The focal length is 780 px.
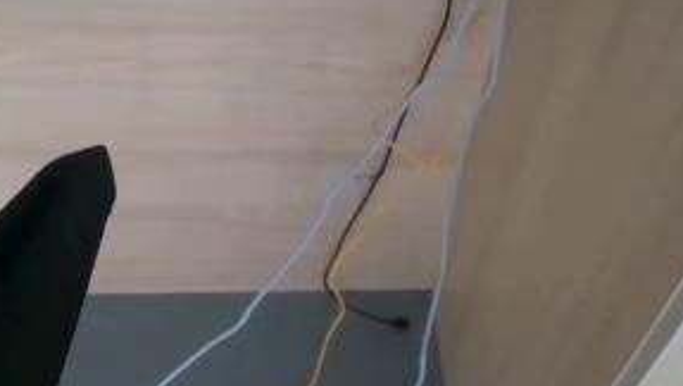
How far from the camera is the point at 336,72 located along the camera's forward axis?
96.9 cm

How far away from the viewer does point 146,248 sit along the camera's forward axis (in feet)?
3.962

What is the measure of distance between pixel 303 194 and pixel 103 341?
0.407 m

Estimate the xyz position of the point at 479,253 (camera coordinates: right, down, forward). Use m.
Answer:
(0.178, 0.077, 0.997)

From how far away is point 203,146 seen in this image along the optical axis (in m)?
1.056

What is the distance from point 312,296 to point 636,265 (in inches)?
30.94

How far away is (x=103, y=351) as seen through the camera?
1.238 m

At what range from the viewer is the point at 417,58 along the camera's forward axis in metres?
0.955

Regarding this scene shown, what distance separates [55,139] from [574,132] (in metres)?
0.671

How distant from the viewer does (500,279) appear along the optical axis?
90.8 cm

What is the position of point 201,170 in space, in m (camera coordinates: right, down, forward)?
(-0.184, -0.029, 1.086)

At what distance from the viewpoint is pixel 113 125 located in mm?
1024

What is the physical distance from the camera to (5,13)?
0.900m

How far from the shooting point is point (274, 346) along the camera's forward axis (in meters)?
1.240

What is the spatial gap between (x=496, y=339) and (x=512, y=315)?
0.067m

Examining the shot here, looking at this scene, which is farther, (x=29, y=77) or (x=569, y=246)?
(x=29, y=77)

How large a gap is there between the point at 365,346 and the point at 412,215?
232 mm

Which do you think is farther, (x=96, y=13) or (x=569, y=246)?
(x=96, y=13)

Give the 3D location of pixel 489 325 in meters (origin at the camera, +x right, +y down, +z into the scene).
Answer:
(0.182, 0.160, 0.956)

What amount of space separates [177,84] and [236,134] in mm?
106
